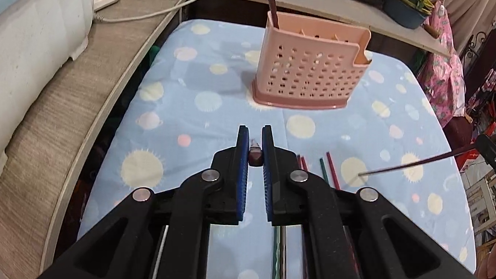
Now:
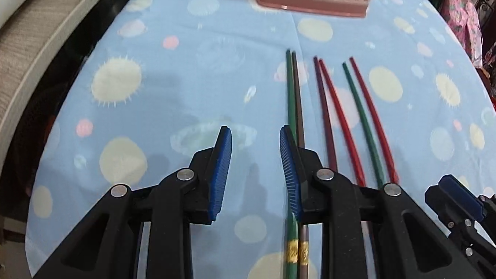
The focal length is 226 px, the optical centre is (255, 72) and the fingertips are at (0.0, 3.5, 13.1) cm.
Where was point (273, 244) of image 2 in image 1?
out of view
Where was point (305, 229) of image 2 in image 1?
[284, 277]
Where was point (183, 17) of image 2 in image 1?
[192, 113]
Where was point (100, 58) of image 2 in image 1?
[124, 147]
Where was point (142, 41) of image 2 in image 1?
[159, 135]
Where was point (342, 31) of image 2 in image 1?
[324, 125]
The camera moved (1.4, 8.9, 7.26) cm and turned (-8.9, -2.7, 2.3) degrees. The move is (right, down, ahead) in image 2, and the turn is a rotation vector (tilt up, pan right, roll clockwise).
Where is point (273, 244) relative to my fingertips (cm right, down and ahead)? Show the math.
Match in image 1: out of view, so can't triangulate
Estimated depth ≈ 13.6 cm
Right of the camera ≈ 1.4 cm
Down from the camera ≈ 13.2 cm
Offset = (right, down, depth) − fingertips = (1.4, 13.2, 13.6) − (0.0, 3.5, 13.1) = (1.4, 9.7, 0.5) cm
If I closed now, would that point be between the fingertips? no
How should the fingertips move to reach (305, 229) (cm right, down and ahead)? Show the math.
Match in image 1: (284, 277)
Lens distortion: too large to triangulate
Estimated depth ≈ 14.4 cm
Right of the camera ≈ 4.0 cm
Down from the camera ≈ 12.5 cm
Offset = (right, down, depth) − fingertips = (4.0, 12.5, 14.4) − (0.0, 3.5, 13.1) = (4.0, 9.0, 1.3) cm
If I closed now, would that point be between the fingertips? no
